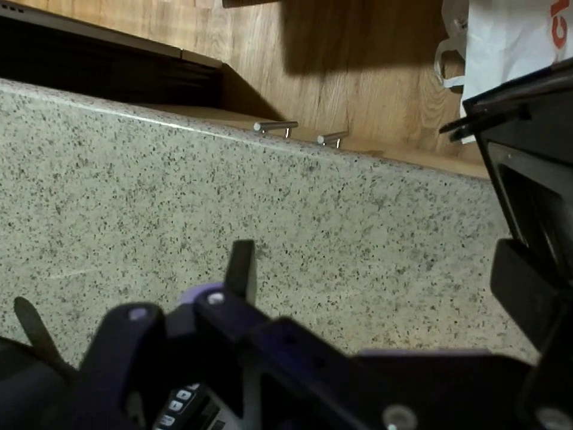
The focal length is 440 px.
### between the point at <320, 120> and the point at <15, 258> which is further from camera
the point at <320, 120>

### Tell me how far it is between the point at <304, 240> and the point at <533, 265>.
around 30.1 centimetres

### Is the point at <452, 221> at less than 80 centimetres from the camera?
yes

